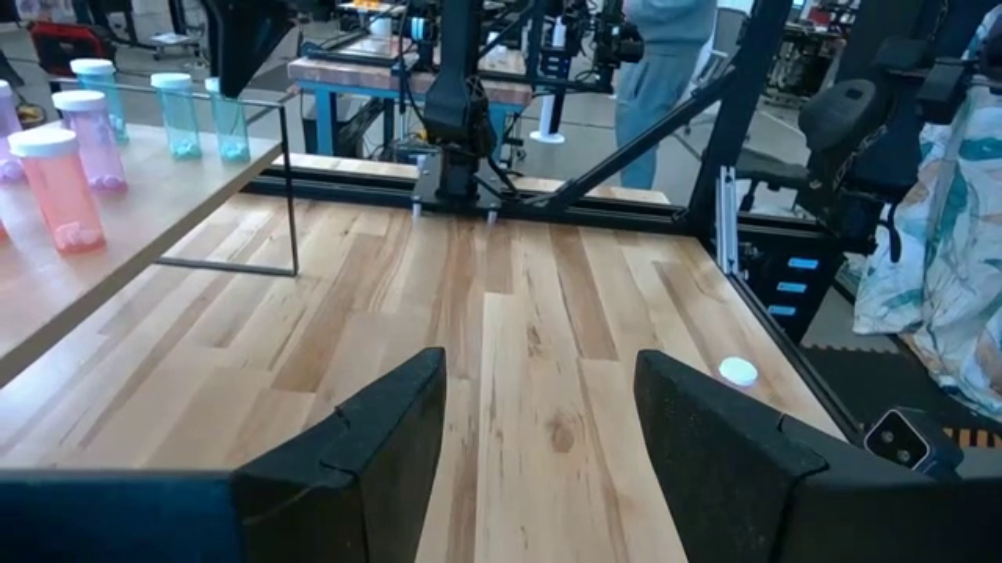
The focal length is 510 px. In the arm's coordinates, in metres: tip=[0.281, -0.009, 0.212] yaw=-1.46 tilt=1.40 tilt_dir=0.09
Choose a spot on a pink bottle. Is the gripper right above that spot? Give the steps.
Pink bottle: at (47, 147)
Where the gripper would land: below the image
Error right in the image ~ -0.242 m
Error up in the image ~ 0.170 m
Image right, in the arm's axes = (cos(yaw), sin(yaw)) = (cos(-1.46), sin(-1.46)) = (0.111, -0.994)
Image up, in the arm's axes = (-sin(yaw), cos(yaw)) = (0.994, 0.111)
Move = error right * image right + error up * image up = -0.242 * (0.111, -0.994) + 0.170 * (0.994, 0.111) = (0.142, 0.259) m
Target = tip + move = (0.281, -0.009) + (0.142, 0.259) = (0.423, 0.250) m
Distance to move = sqrt(0.142**2 + 0.259**2) = 0.295 m
Lined up (within 0.02 m)? 0.295 >= 0.02, so no
